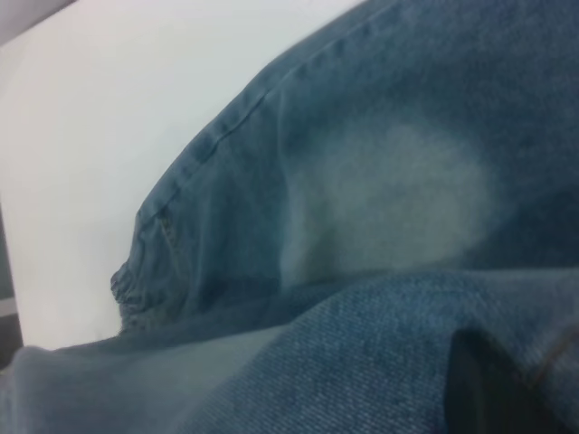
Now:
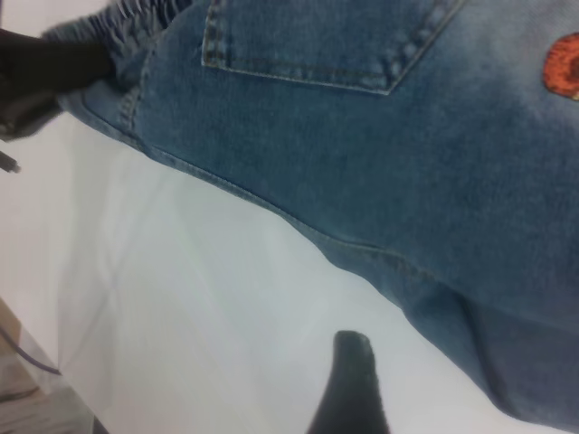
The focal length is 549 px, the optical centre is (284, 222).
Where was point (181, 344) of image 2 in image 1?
out of view
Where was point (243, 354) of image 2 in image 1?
out of view
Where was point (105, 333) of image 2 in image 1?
out of view
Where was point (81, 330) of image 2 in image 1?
out of view
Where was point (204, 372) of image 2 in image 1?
out of view
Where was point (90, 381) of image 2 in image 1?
out of view
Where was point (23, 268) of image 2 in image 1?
out of view
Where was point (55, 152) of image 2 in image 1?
[58, 339]
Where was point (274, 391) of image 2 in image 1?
out of view
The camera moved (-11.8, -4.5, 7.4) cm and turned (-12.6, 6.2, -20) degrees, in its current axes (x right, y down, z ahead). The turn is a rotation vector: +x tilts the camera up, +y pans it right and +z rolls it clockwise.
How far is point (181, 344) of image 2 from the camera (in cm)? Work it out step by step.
Same point in image 1: out of view, so can't triangulate
Estimated depth ≈ 46.0 cm
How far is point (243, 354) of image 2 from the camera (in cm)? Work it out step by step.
Same point in image 1: out of view, so can't triangulate
Estimated depth ≈ 41.0 cm
